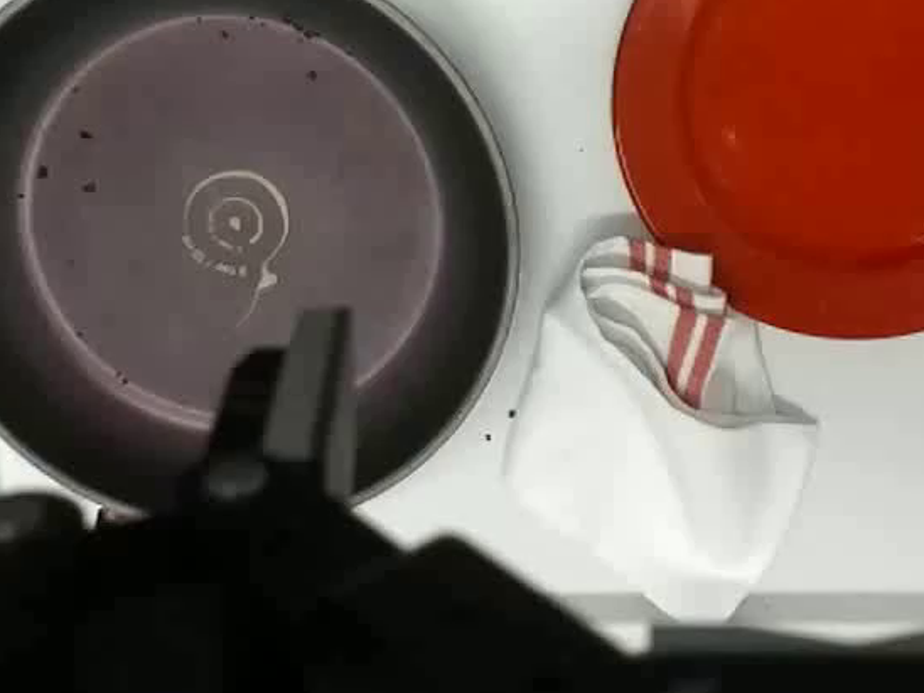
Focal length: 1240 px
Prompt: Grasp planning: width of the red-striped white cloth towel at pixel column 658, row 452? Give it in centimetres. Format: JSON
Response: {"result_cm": 17.0}

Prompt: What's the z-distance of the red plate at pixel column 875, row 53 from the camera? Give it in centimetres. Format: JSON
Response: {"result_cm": 63.3}

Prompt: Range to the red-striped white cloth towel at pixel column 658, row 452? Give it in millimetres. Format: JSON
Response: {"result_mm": 691}

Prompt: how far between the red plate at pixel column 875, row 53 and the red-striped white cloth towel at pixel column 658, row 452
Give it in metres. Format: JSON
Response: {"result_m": 0.245}

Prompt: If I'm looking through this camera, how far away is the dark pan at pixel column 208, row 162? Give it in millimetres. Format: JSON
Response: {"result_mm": 668}

